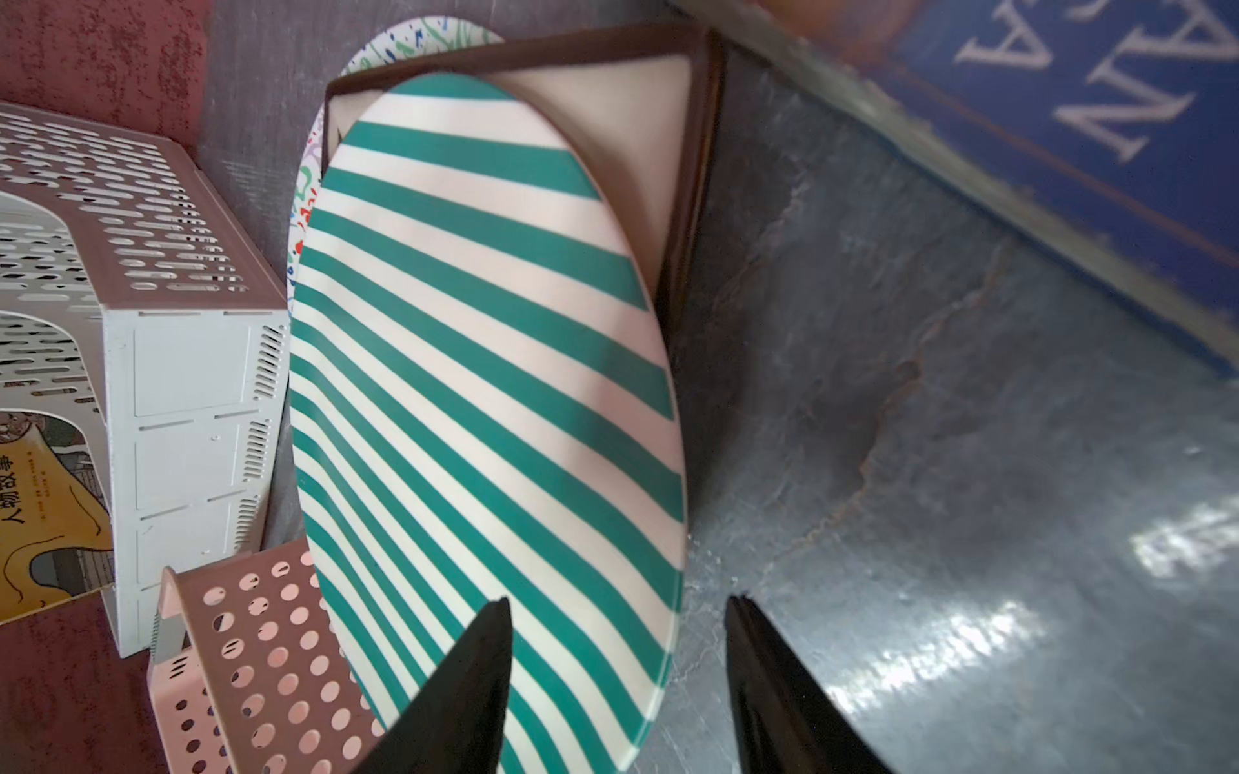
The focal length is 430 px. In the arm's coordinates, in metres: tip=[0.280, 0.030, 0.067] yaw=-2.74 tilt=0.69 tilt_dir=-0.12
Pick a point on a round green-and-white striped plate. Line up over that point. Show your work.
Round green-and-white striped plate: at (483, 377)
Spot straight below the gripper: (648, 593)
Offset right in the image ≈ -0.067 m
Offset up in the image ≈ 0.044 m
Image right, in the arm's axes = (cos(yaw), sin(yaw)) = (cos(-2.74), sin(-2.74)) = (-0.920, -0.391)
Image up, in the arm's axes = (-sin(yaw), cos(yaw)) = (0.391, -0.920)
Move = offset right × image right + offset up × image up = -0.067 × (-0.920, -0.391) + 0.044 × (0.391, -0.920) = (0.079, -0.014) m
Target = tip + move = (0.280, 0.030) + (0.079, -0.014) = (0.359, 0.016) m
Distance to move = √(0.079² + (-0.014)²) = 0.080 m
Already lined up (within 0.02 m)? 0.080 ≥ 0.02, so no
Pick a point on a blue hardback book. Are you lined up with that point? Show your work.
Blue hardback book: at (1072, 100)
Spot straight below the gripper: (648, 593)
Offset right in the image ≈ 0.067 m
Offset up in the image ≈ 0.097 m
Image right, in the arm's axes = (cos(yaw), sin(yaw)) = (cos(-2.74), sin(-2.74)) = (-0.920, -0.391)
Image up, in the arm's axes = (-sin(yaw), cos(yaw)) = (0.391, -0.920)
Move = offset right × image right + offset up × image up = 0.067 × (-0.920, -0.391) + 0.097 × (0.391, -0.920) = (-0.024, -0.115) m
Target = tip + move = (0.280, 0.030) + (-0.024, -0.115) = (0.256, -0.085) m
Distance to move = √((-0.024)² + (-0.115)²) = 0.117 m
Lined up (within 0.02 m)? 0.117 ≥ 0.02, so no
